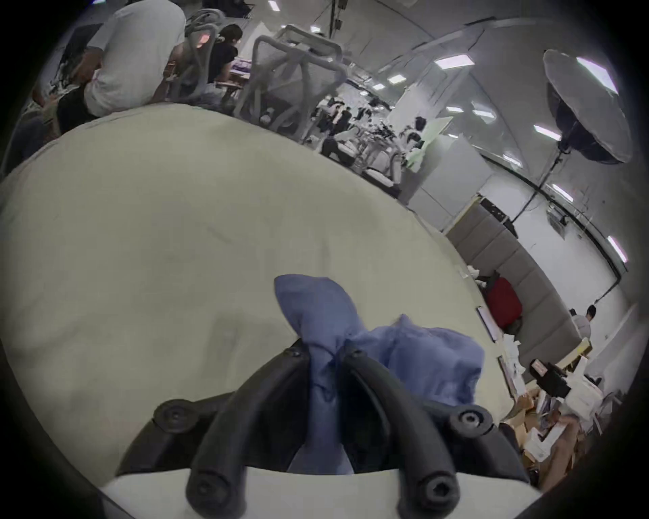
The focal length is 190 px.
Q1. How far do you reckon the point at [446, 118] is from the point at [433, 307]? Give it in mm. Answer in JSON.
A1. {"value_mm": 4123}

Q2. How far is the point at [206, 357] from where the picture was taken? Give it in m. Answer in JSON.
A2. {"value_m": 0.129}

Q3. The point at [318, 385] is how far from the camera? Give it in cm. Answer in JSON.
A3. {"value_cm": 8.3}

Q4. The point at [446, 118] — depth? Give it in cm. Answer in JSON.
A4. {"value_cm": 254.3}

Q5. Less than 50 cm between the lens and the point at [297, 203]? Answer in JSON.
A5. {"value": true}

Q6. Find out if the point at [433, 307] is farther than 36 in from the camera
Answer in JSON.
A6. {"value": false}

